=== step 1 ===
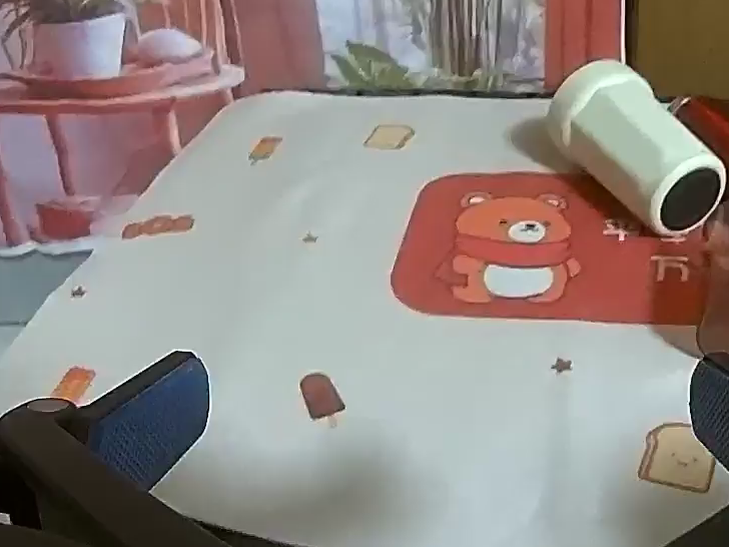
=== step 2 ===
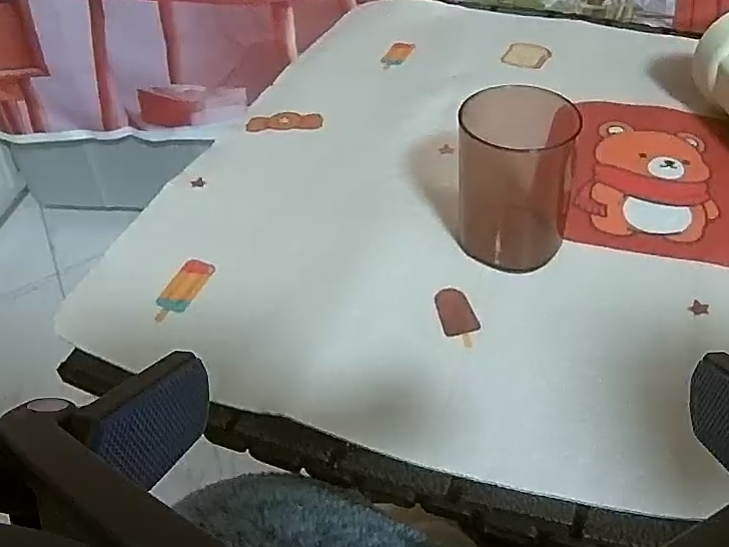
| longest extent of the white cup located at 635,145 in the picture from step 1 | 15.3 centimeters |
